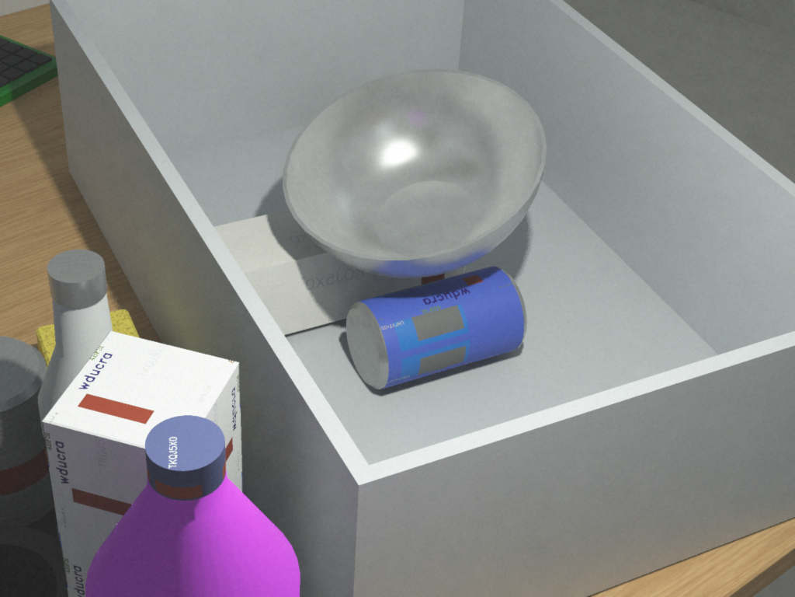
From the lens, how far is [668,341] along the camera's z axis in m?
1.053

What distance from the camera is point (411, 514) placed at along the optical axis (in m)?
0.719

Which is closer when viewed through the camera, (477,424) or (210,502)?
(210,502)

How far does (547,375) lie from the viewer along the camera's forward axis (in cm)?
101.4

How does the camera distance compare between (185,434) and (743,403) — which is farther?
(743,403)

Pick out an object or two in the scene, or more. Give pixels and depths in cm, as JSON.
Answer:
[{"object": "can", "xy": [435, 326], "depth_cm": 96.4}]

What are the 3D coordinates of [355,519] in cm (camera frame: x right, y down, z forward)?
(-2.2, 11.6, 70.3)

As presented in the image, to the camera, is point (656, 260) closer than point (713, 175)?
No

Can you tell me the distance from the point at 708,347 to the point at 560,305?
12.1cm

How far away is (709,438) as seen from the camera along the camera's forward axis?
2.655 feet

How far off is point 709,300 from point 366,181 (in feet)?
0.923

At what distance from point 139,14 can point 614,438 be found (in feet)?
1.956

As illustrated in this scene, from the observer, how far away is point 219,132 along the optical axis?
48.79 inches

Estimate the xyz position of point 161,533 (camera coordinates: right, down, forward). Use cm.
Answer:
(-9.0, 9.0, 51.3)

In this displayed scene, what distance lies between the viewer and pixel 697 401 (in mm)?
780

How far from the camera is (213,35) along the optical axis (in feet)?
3.861

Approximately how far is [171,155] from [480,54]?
30.7 centimetres

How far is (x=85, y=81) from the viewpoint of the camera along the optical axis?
1.048 metres
